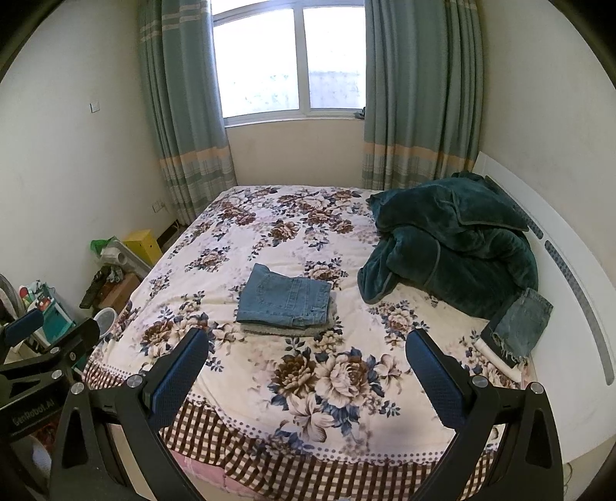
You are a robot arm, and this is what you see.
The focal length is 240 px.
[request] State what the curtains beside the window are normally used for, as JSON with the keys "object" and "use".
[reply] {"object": "curtains", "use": "blocking light and giving privacy at a window"}
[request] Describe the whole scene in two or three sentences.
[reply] A bed with a floral cover fills most of a small bedroom, with folded denim in the middle and a dark green blanket heaped near the white headboard on the right. Behind it is a bright window with green striped curtains on both sides, and assorted clutter, including a yellow box, sits to the left. Two black gripper arms reach in from the bottom of the view.
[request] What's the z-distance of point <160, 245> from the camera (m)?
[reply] 2.09
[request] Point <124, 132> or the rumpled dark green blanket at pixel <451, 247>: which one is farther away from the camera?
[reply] point <124, 132>
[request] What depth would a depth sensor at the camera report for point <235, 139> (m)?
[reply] 1.78
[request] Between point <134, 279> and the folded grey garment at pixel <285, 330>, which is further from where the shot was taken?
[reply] point <134, 279>
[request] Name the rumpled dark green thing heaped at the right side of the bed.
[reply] A blanket
